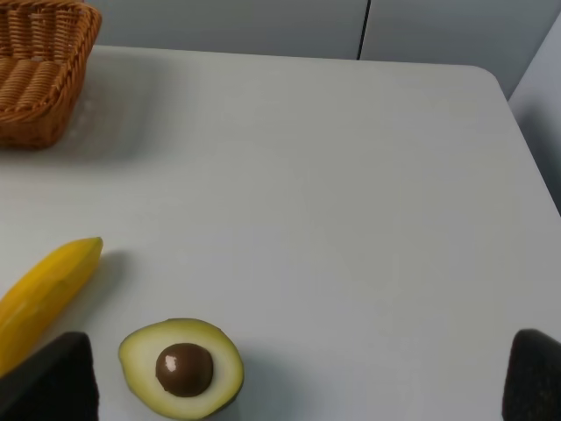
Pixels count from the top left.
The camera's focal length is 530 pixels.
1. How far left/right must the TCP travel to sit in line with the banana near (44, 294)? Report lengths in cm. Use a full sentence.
The left-right offset of the banana near (44, 294) with respect to the end effector is 16.4 cm to the left.
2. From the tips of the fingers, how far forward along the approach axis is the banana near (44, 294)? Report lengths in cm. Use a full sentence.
To be level with the banana near (44, 294), the gripper must still advance 23.6 cm.
